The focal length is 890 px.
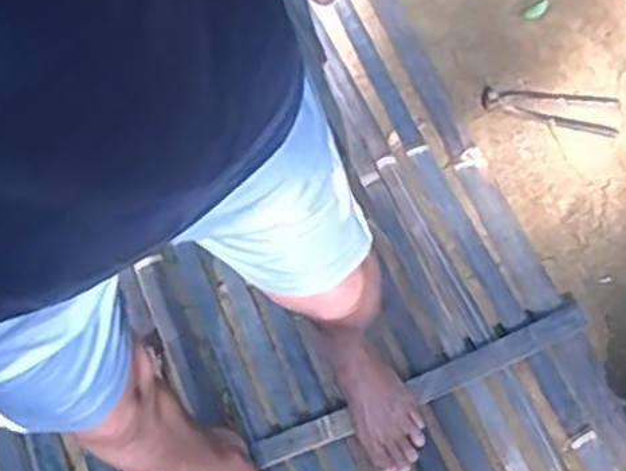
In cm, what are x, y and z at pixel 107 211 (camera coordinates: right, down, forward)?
(-10.2, -1.1, 46.7)

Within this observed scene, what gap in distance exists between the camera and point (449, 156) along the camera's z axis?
140.3 cm

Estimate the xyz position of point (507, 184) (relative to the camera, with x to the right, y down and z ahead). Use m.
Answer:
(0.303, -0.079, 1.379)

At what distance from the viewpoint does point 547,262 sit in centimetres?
130.1

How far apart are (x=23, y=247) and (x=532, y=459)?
88.7 cm

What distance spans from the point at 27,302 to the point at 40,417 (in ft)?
0.799

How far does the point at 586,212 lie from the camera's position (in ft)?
4.387

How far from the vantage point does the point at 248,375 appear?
1.273 m

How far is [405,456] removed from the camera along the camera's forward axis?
1.155m

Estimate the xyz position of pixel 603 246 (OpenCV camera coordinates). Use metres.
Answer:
(0.436, 0.015, 1.307)

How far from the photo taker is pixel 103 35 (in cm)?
31.1

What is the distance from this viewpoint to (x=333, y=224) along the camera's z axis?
0.705m

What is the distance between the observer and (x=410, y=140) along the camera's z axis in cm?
141.8

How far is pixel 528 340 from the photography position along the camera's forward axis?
4.077ft
